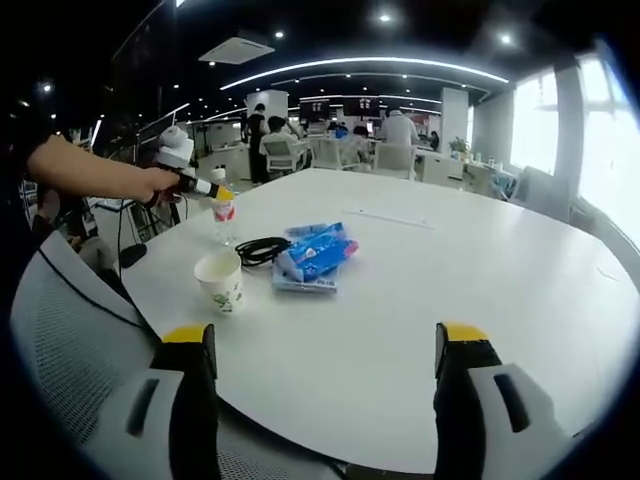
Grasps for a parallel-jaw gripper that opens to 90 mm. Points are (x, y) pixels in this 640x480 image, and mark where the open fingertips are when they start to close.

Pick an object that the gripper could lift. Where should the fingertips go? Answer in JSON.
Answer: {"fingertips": [[194, 290], [249, 271]]}

